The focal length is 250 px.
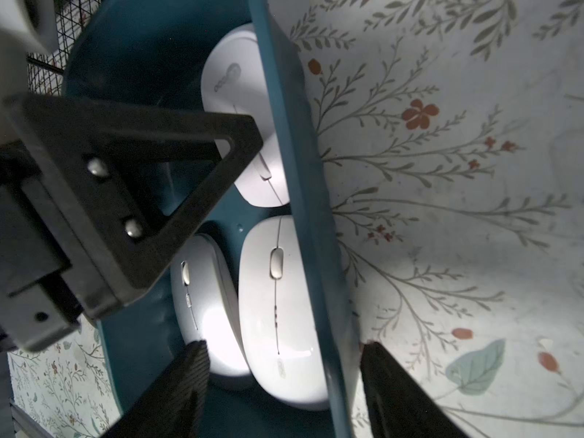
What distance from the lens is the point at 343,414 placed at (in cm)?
9.0

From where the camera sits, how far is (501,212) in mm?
112

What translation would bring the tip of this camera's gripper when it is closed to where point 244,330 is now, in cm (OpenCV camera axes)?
(-2.7, 1.4, 5.3)

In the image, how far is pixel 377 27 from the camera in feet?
0.413

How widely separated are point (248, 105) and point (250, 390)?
0.178 metres

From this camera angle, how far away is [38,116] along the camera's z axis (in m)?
0.062

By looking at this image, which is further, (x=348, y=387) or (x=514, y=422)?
(x=514, y=422)

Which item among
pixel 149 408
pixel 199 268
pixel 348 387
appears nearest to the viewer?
pixel 149 408

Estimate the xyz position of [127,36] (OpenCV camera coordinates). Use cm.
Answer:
(-9.5, -9.8, 13.8)

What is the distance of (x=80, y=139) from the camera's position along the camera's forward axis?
69 millimetres

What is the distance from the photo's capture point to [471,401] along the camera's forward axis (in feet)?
0.414

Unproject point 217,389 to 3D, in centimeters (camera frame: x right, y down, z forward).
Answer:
(-5.6, 11.9, 18.4)

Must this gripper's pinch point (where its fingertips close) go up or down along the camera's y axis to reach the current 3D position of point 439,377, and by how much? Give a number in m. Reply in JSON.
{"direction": "down", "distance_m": 0.028}

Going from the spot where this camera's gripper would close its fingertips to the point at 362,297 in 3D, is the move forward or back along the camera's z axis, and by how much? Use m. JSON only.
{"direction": "forward", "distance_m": 0.050}

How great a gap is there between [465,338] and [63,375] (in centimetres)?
53.1

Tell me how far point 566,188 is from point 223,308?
0.184 m

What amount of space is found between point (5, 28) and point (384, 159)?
0.164 meters

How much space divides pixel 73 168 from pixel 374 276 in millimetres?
138

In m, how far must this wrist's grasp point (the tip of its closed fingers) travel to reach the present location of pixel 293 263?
0.047

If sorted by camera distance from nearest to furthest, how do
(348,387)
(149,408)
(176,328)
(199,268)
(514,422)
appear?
(149,408), (348,387), (514,422), (199,268), (176,328)

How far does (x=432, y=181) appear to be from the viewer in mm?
123

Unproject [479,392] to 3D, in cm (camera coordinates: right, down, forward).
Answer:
(9.2, 8.0, 12.4)

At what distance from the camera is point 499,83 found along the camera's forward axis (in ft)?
0.351

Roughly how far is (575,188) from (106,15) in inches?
9.06

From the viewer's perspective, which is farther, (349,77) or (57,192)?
(349,77)

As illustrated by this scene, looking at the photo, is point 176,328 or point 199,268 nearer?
point 199,268

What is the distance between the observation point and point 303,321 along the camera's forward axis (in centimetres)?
13.1
